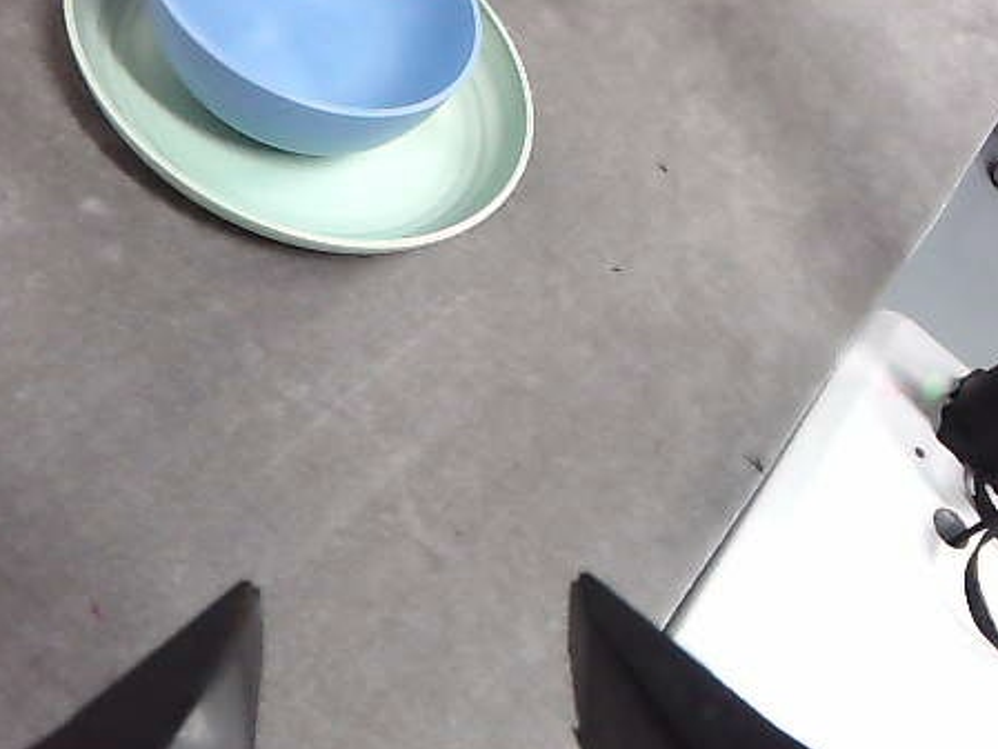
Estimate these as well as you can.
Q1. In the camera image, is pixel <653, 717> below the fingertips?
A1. Yes.

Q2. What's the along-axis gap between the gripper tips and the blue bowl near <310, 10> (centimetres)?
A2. About 37.0 centimetres.

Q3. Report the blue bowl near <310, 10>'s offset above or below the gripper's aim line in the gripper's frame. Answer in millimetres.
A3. Move 62 millimetres up.

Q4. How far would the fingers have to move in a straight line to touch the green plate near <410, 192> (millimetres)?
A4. The gap is 325 millimetres.

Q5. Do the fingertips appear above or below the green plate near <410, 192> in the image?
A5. The fingertips appear below the green plate near <410, 192> in the image.

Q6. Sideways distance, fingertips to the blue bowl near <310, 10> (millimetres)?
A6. It comes to 49 millimetres to the left.

